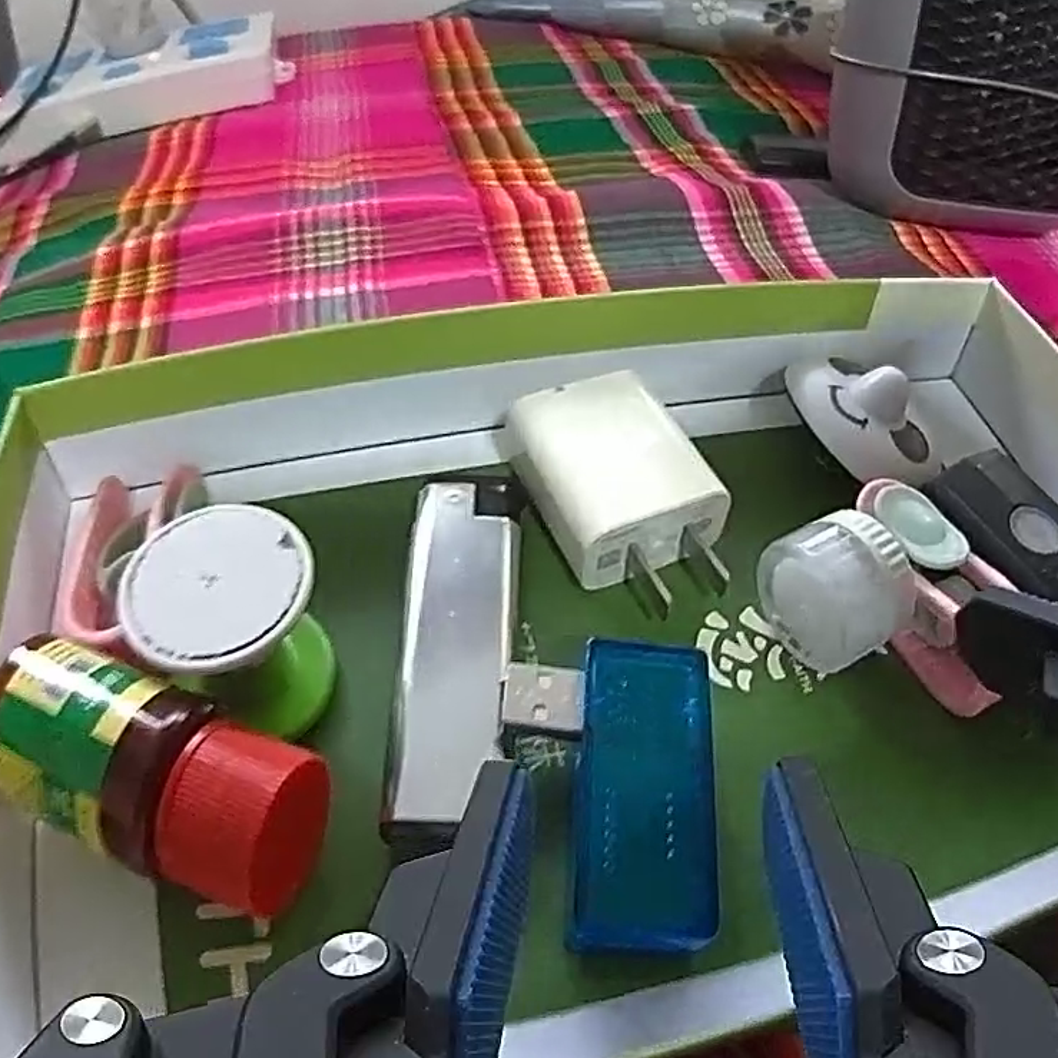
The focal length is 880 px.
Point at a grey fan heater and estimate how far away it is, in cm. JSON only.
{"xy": [988, 72], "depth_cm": 24.5}
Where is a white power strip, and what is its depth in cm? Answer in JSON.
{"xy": [69, 100], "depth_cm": 28.7}
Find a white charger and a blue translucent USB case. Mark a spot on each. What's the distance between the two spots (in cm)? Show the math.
White charger: at (613, 480), depth ~ 16.9 cm
Blue translucent USB case: at (644, 874), depth ~ 12.5 cm
Difference across the image ~ 6.2 cm
Depth difference = 16.9 - 12.5 = 4.4 cm
Distance = sqrt(difference across the image**2 + depth difference**2) = sqrt(6.2**2 + 4.4**2) = 7.6 cm
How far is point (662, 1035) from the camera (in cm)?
12.3
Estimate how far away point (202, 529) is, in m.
0.14
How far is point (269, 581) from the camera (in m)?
0.13
